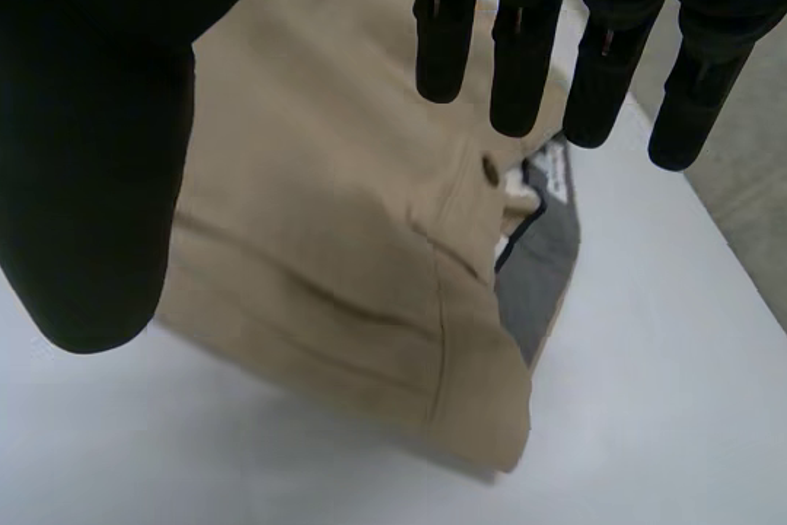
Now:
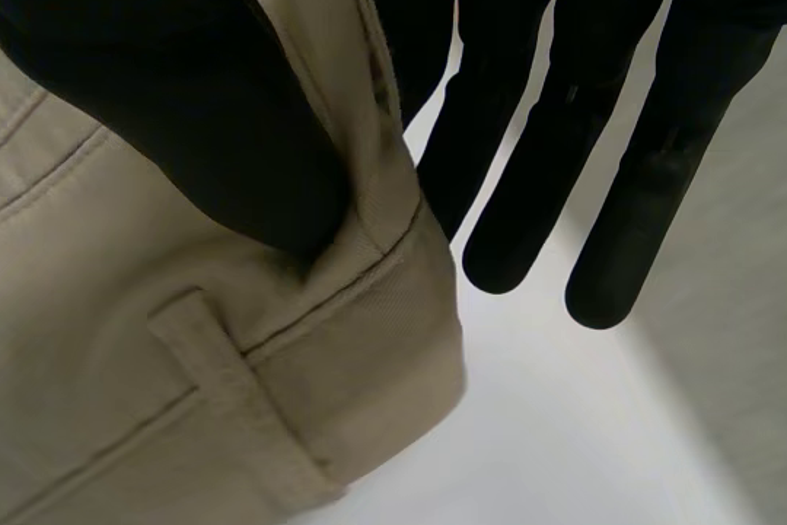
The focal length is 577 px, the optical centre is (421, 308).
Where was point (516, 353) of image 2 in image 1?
[771, 437]
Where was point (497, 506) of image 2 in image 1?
out of view
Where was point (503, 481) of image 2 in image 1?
out of view
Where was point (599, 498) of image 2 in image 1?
out of view
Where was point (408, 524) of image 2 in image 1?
out of view
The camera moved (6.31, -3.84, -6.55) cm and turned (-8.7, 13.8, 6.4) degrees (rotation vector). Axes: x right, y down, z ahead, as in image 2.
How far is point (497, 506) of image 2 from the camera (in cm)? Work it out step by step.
Match in image 1: out of view, so can't triangulate
Depth by eye: about 41.4 cm
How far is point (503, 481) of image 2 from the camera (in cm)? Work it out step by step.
Match in image 1: out of view, so can't triangulate
Depth by eye: about 43.2 cm
